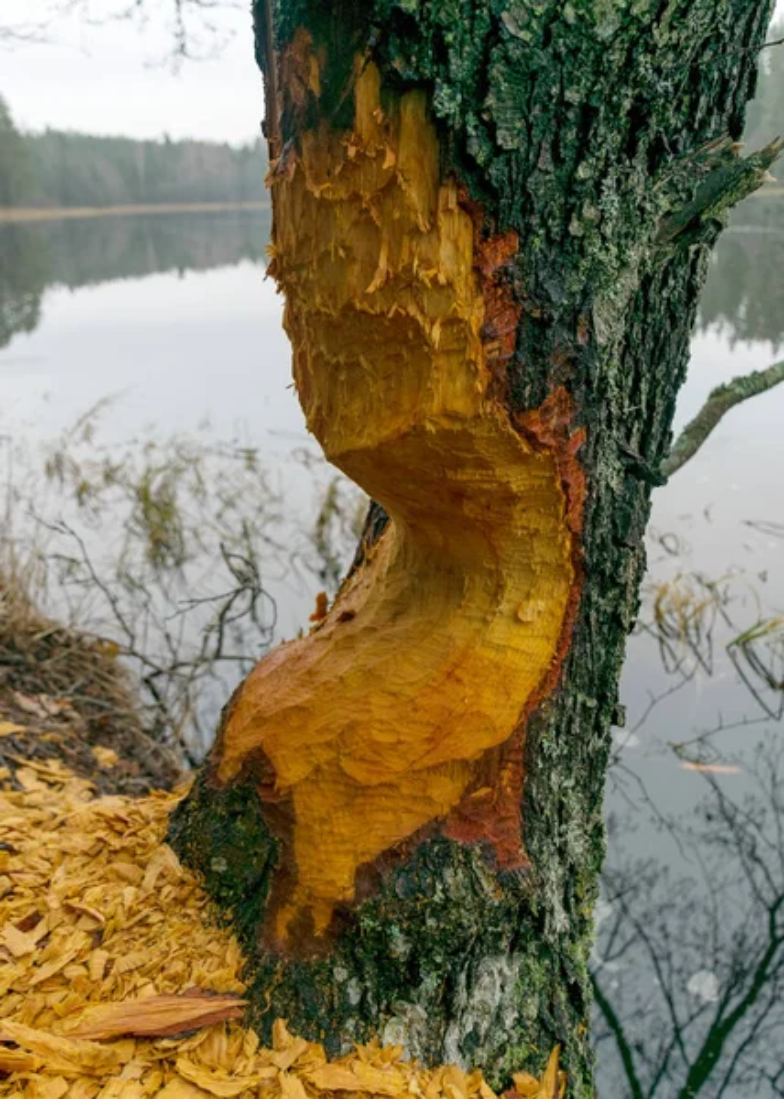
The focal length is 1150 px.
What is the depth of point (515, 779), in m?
0.80
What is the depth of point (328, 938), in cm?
80.3
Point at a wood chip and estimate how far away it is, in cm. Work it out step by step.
Pixel: (156, 1015)
Edge pixels: (68, 1032), (246, 1002)
Size in pixels = √((246 - 68)² + (1032 - 1002)²) = 181 px
Physical size ≈ 12.0 cm
Distance from the camera = focal length × physical size / size in pixels = 1150 × 12.0 / 181 = 76.2 cm
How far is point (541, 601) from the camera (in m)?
0.78
